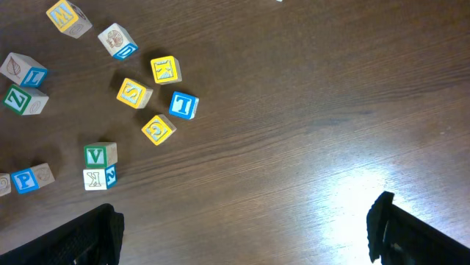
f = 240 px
### Direction in the image for moving the blue block @ [183, 106] to the cube @ [120, 44]? Answer up or down.
up

### is a 7 cm opening between the fingers wide enough for the cube @ [120, 44]? Yes or no?
yes

### Is the blue block @ [183, 106] too wide for the jaws at an opening of 6.9 cm? Yes or no?
no

